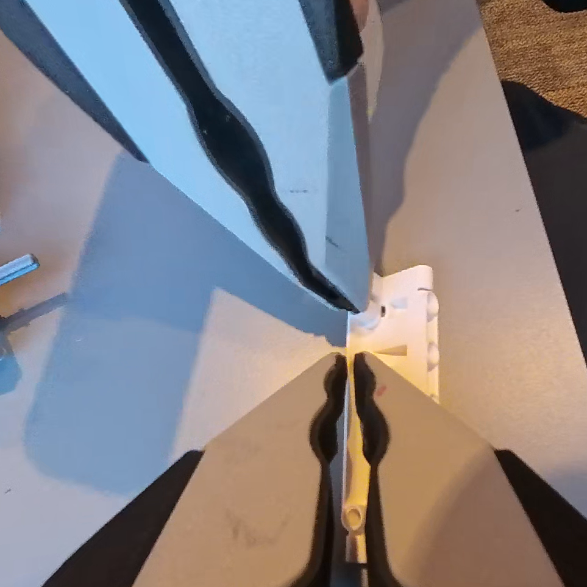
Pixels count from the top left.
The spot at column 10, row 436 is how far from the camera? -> 16.0 cm
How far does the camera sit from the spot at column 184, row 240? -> 18.4 cm
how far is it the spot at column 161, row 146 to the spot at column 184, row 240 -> 5.1 cm
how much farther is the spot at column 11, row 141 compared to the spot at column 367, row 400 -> 10.6 cm
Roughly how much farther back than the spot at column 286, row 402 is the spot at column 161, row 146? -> 3.0 cm
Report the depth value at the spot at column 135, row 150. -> 14.2 cm
